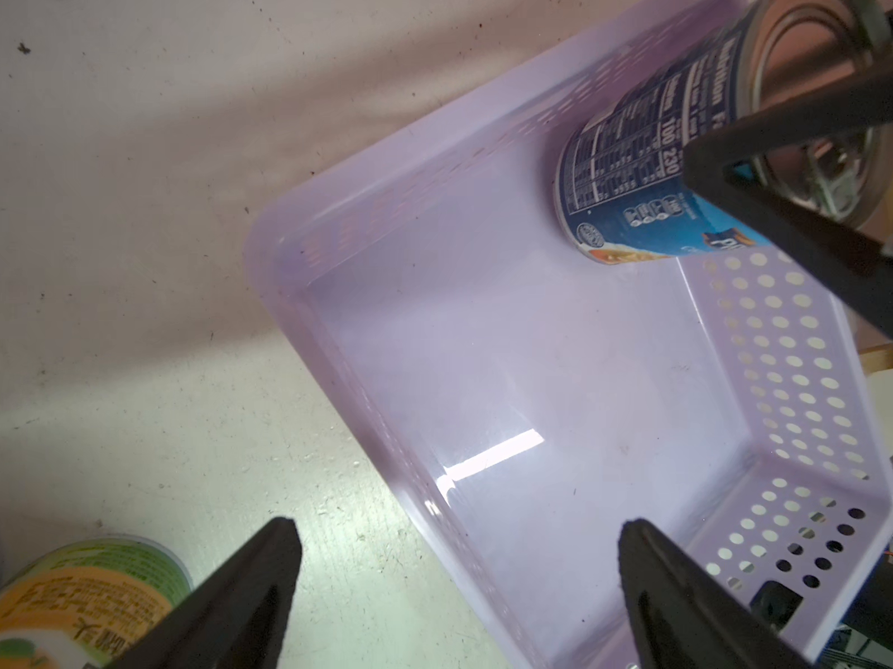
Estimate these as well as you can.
How far apart are the jaw tips and the blue-labelled can? -> 155 millimeters
Is the separation between the lilac slotted plastic basket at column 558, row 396 and the tool tip below 300 millimeters? True or false? -> true
